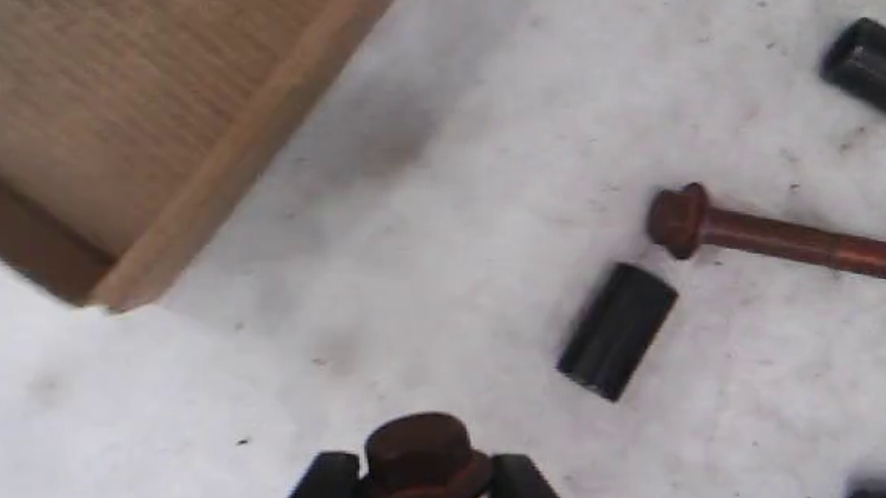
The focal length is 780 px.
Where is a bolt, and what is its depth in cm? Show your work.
Location: (683, 224)
Edge pixels: (650, 217), (882, 241)
Size in pixels = sqrt((882 - 650)^2 + (241 - 217)^2) = 233 px
Actual size ≈ 6.1 cm
Depth = focal length * actual size / size in pixels = 780 * 6.1 / 233 = 20.4 cm
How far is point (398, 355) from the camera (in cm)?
20.8
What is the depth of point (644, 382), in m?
0.209
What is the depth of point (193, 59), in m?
0.205
